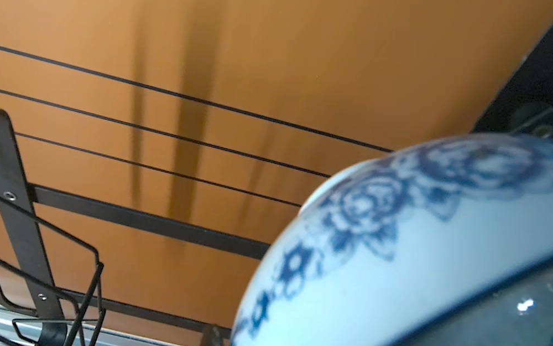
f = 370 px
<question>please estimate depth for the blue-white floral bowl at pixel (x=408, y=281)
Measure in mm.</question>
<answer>58 mm</answer>
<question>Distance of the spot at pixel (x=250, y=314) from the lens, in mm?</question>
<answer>77 mm</answer>
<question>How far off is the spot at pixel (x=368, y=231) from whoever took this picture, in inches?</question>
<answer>2.6 in</answer>
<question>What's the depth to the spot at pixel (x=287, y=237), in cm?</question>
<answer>8.2 cm</answer>
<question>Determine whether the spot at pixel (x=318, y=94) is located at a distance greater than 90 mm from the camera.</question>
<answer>yes</answer>
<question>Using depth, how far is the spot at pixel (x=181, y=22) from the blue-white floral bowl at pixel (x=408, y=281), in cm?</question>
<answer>18.8 cm</answer>
